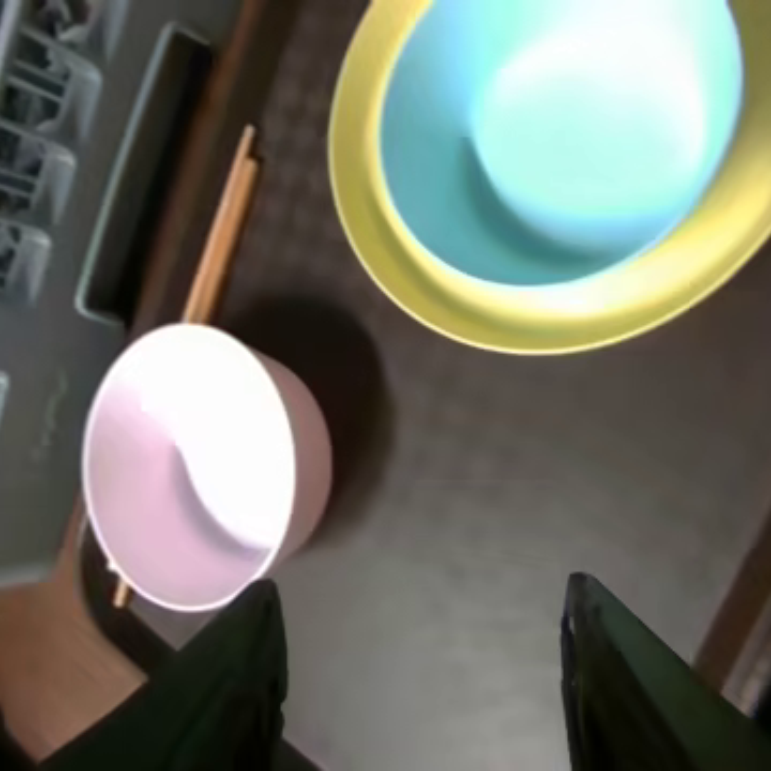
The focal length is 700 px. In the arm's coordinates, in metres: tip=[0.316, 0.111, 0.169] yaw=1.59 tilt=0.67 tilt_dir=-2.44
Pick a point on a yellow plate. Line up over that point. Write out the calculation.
Yellow plate: pixel (570, 318)
Spot straight below the gripper: (627, 512)
Offset right in the image ~ -0.017 m
Offset up in the image ~ 0.071 m
Image right, in the arm's axes = (cos(yaw), sin(yaw)) = (cos(1.59), sin(1.59)) = (-0.019, 1.000)
Image up, in the arm's axes = (-sin(yaw), cos(yaw)) = (-1.000, -0.019)
Move = offset right * image right + offset up * image up = -0.017 * (-0.019, 1.000) + 0.071 * (-1.000, -0.019) = (-0.071, -0.018) m
New position = tip + move = (0.316, 0.111) + (-0.071, -0.018) = (0.245, 0.093) m
Length of the move = sqrt((-0.071)**2 + (-0.018)**2) = 0.073 m
Lined up already (within 0.02 m)? 0.073 >= 0.02, so no
